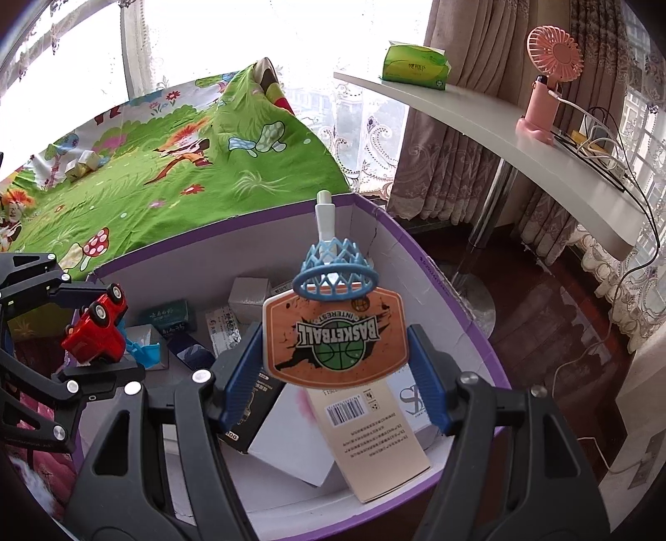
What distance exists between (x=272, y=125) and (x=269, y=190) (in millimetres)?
138

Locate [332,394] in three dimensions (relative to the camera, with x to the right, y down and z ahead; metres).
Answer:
(-0.003, 0.086, 0.146)

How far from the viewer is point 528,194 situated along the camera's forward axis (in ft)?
3.18

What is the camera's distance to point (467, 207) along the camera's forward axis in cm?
103.0

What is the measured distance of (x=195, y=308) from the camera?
0.27 m

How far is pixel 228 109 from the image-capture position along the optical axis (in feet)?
1.29

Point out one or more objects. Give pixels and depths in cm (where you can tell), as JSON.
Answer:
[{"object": "pink fan", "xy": [545, 83]}, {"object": "orange toy basketball hoop", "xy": [333, 337]}, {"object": "white shelf", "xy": [500, 137], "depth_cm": 19.7}, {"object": "box", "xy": [437, 275], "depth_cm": 18.3}, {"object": "tissue pack", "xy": [416, 63], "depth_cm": 36.8}]

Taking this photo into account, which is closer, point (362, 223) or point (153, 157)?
point (362, 223)

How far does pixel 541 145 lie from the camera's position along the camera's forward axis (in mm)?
220

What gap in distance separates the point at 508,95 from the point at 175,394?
43.81 inches

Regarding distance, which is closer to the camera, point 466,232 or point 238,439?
point 238,439

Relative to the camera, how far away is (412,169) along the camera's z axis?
890mm

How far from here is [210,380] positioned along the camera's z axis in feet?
0.23

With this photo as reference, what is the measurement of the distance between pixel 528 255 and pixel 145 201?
1.63 m

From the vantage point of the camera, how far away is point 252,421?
0.17 metres

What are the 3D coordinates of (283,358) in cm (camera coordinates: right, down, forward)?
(-2.3, 4.3, 10.3)

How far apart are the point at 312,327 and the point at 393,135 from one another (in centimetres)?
93.6

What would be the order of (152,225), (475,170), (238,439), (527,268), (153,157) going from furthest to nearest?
(527,268), (475,170), (153,157), (152,225), (238,439)
